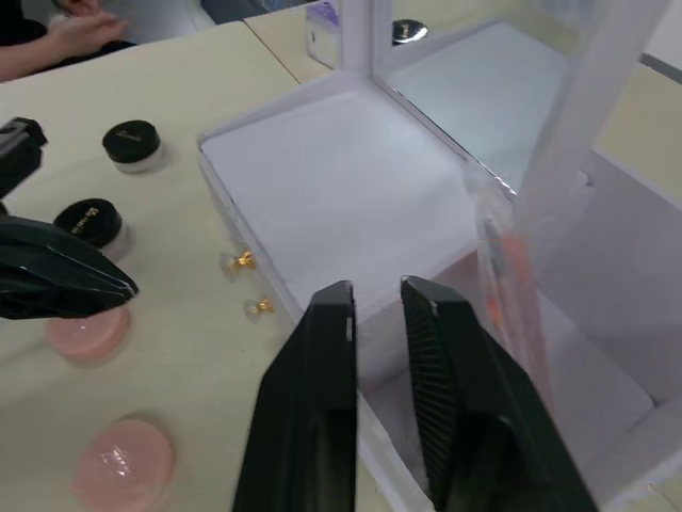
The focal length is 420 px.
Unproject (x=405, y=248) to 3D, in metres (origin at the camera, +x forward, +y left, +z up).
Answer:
(0.214, -0.033, 0.002)

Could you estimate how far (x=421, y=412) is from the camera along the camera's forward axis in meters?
0.08

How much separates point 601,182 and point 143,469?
1.038 feet

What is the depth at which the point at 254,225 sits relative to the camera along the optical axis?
22.8 cm

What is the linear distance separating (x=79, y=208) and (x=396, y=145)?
27.8 centimetres

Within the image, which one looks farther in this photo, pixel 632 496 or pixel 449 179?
pixel 449 179

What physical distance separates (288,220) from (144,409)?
0.17m

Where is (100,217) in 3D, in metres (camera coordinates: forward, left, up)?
(0.352, 0.202, 0.029)

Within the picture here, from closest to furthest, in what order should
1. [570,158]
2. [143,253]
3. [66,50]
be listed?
[570,158] < [143,253] < [66,50]

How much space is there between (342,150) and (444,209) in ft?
0.25

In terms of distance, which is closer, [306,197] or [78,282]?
[78,282]

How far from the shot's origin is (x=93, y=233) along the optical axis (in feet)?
1.12

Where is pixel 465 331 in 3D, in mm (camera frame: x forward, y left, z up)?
(71, -21, -13)

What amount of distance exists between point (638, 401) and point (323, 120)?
0.27m

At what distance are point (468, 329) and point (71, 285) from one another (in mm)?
127

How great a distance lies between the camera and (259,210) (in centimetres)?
23.5

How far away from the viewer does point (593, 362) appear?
0.27 m

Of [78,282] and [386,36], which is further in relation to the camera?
[386,36]

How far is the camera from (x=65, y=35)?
2.632ft

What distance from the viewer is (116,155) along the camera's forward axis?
0.40m

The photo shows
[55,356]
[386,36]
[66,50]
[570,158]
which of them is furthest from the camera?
[66,50]

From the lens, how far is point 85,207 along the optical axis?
1.176 ft

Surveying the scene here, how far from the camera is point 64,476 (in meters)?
0.26
